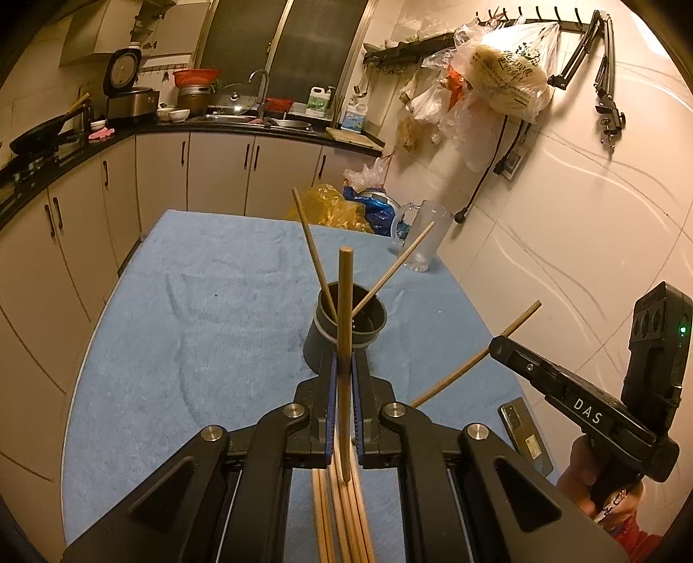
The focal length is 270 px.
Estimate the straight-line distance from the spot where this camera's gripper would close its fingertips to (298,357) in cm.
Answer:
22.2

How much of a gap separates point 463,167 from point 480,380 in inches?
27.17

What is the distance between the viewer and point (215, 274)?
0.40 meters

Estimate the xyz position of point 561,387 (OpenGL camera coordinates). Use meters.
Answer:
(0.121, -0.055, -0.102)

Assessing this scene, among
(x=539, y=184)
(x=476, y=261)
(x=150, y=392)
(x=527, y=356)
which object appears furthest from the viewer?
(x=476, y=261)

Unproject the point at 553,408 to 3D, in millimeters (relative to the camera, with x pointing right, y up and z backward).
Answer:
(472, -271, -413)

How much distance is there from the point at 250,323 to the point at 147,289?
0.18 metres

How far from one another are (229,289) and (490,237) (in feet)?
2.19

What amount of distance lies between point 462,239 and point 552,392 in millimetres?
745

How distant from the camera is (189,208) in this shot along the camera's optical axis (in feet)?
4.36

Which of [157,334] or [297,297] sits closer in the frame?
[157,334]

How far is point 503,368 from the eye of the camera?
1.410ft

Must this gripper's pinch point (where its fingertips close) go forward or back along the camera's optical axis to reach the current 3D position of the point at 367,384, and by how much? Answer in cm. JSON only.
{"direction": "back", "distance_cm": 3.7}

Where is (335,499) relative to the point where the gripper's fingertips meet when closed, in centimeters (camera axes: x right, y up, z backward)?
(-0.8, -17.6, -7.4)

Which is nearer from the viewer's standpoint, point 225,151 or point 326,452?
point 326,452

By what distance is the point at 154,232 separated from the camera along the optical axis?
42.8cm

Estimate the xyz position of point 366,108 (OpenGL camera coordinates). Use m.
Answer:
(0.149, 1.203, -1.491)

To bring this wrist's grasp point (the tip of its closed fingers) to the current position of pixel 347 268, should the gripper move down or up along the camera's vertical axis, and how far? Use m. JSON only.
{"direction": "up", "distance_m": 0.042}

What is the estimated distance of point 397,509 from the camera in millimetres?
211

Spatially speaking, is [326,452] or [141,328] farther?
[141,328]

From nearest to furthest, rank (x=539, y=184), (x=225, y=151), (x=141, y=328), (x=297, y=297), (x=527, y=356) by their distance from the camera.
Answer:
1. (x=527, y=356)
2. (x=141, y=328)
3. (x=297, y=297)
4. (x=539, y=184)
5. (x=225, y=151)

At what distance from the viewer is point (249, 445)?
0.201ft

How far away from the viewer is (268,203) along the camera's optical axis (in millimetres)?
1439

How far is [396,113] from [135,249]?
1.74 meters

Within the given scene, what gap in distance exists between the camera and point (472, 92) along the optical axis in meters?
0.52

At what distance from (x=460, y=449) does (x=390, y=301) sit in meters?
0.42

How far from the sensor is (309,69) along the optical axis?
1403 millimetres
